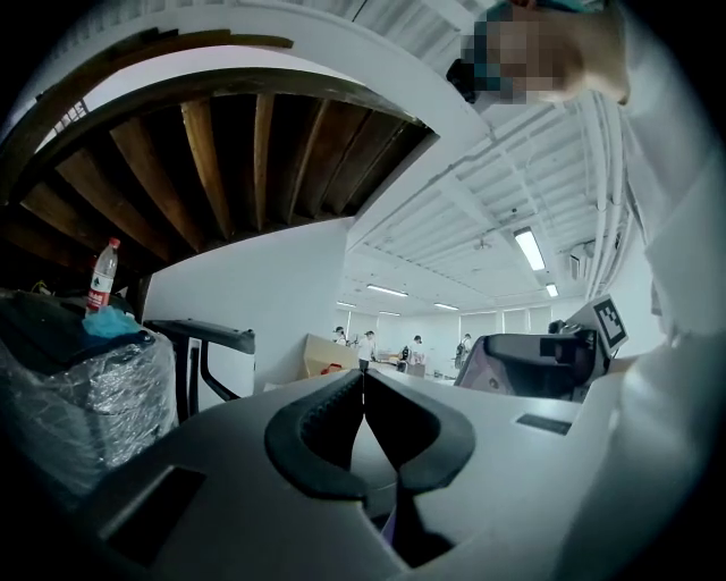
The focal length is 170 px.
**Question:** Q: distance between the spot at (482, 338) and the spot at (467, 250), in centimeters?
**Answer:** They're about 277.1 centimeters apart.

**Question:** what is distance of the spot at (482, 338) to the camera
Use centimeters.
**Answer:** 16.4 centimeters, roughly.

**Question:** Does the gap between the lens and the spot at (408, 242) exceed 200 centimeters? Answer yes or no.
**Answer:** Yes.

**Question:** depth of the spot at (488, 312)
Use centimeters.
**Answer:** The depth is 445.1 centimeters.

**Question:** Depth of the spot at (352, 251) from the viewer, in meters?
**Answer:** The spot at (352, 251) sits about 2.507 meters away.

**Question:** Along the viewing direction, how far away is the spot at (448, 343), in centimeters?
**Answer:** The spot at (448, 343) sits about 478.6 centimeters away.

